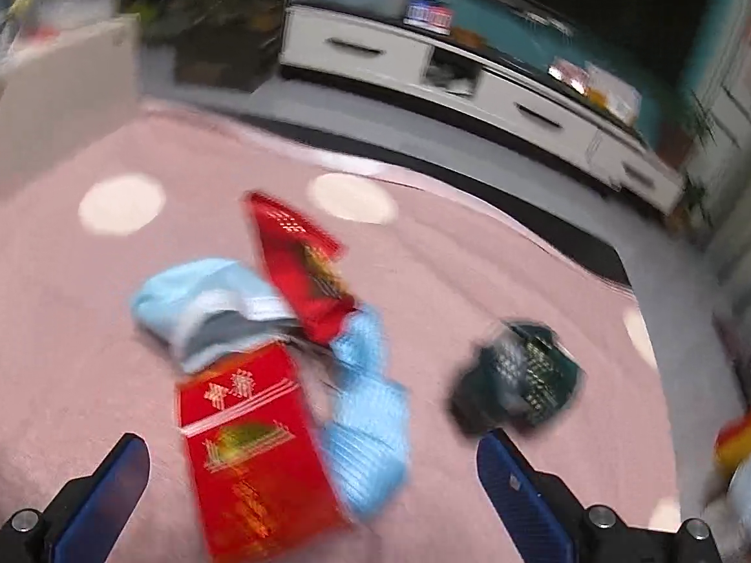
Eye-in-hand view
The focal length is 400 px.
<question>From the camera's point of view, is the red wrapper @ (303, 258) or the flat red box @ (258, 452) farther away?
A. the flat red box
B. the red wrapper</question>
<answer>B.</answer>
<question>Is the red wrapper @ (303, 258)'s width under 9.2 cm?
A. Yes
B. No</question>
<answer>A.</answer>
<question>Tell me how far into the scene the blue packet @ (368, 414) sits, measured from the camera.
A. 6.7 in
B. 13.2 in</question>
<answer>A.</answer>
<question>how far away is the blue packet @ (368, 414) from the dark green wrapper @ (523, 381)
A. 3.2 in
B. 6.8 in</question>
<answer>A.</answer>
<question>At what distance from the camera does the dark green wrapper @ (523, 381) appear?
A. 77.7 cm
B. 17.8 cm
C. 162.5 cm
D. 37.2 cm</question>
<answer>B.</answer>
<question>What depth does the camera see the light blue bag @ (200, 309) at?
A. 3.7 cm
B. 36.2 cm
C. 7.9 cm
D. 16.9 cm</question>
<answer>D.</answer>
